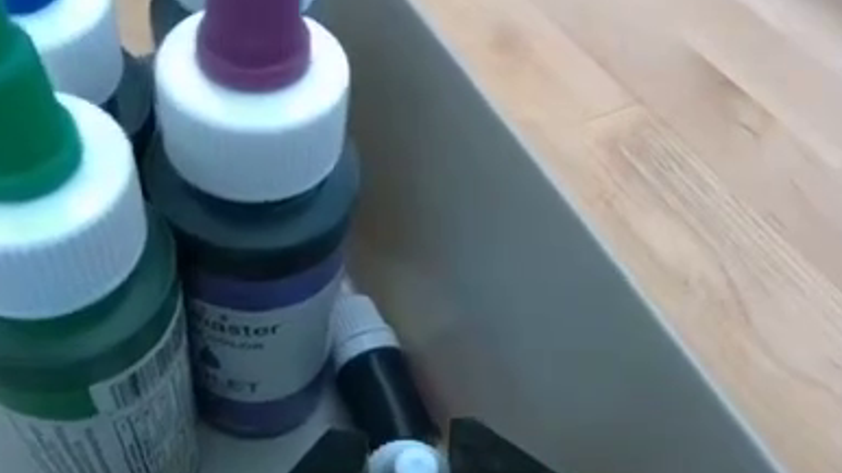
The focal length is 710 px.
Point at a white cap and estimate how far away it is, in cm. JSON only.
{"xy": [254, 144], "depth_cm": 10.0}
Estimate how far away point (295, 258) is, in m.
0.119
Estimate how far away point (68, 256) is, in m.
0.088
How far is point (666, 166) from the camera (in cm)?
24.5
